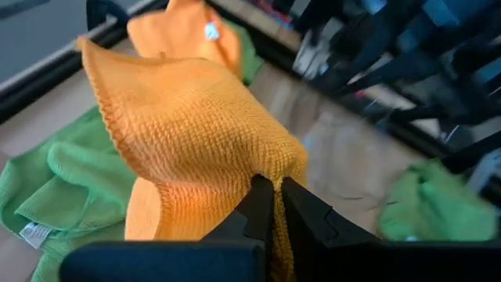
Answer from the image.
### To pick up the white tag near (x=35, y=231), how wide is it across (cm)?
2.1 cm

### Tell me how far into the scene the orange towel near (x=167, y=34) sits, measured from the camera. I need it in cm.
36.6 cm

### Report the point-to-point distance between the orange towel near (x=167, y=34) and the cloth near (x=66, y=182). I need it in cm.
23.6 cm

